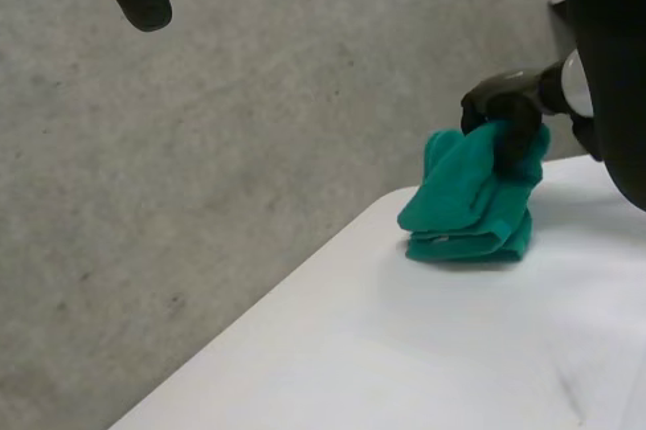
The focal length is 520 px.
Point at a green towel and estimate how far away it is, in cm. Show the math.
Location: (466, 213)
Endpoints: (458, 260), (485, 125)
Size in pixels = √((485 - 458)² + (260 - 125)²) = 138 px
Actual size ≈ 15.7 cm
Distance = focal length × actual size / size in pixels = 520 × 15.7 / 138 = 59.2 cm
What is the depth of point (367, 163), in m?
0.974
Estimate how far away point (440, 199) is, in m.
0.616
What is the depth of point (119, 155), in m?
0.671
